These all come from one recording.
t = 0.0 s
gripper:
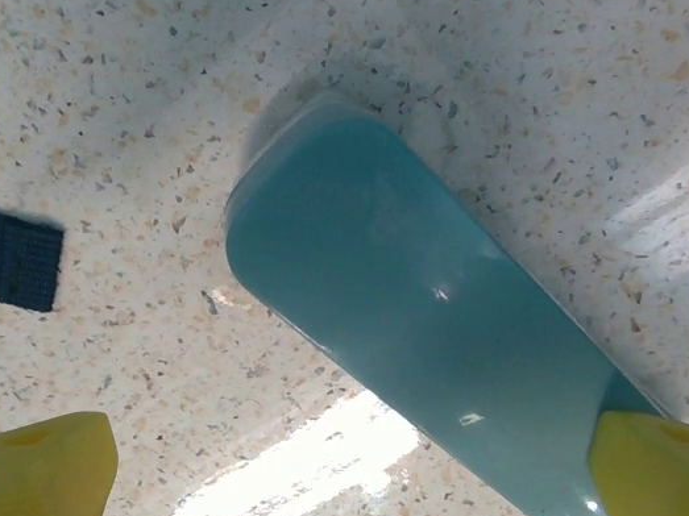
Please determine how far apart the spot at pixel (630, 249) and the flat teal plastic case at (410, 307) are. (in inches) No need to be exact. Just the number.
3
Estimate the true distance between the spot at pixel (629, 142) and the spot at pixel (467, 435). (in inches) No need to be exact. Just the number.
4
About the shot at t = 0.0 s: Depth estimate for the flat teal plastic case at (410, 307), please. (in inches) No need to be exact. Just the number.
4
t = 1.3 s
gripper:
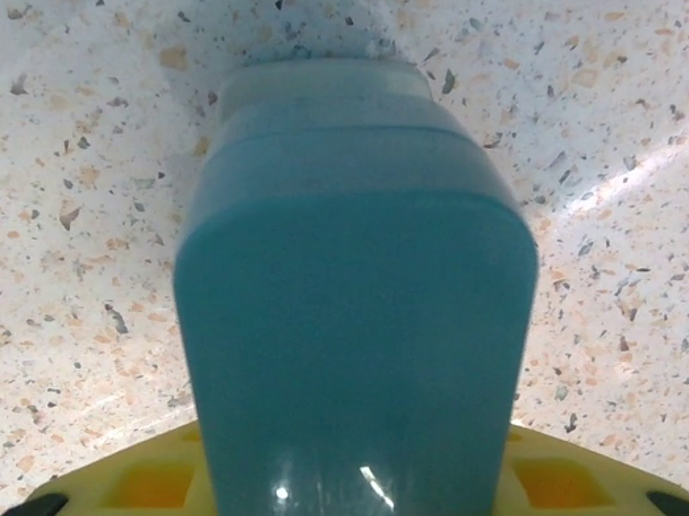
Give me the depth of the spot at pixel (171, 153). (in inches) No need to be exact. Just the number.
4
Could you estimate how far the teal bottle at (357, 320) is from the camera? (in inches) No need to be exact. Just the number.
2
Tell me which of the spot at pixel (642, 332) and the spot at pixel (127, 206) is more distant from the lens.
spot at pixel (642, 332)
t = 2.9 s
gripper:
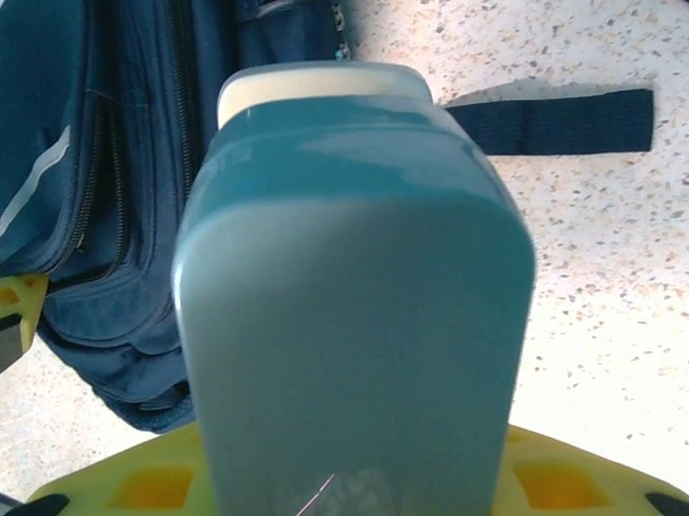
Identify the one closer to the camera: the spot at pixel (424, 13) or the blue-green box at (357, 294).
blue-green box at (357, 294)
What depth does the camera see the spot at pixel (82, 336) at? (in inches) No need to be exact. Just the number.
12
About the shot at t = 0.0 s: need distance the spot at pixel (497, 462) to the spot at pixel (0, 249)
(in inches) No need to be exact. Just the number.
6
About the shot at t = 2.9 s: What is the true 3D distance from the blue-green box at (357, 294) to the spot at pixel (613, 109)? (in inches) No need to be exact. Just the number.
8
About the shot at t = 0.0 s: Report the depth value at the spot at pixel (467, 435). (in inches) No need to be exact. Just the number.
4
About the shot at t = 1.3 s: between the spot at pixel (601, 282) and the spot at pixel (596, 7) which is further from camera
spot at pixel (601, 282)
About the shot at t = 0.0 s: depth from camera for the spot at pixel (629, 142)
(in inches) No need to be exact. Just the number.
5
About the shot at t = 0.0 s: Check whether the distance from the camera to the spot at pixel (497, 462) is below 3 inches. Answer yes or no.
no
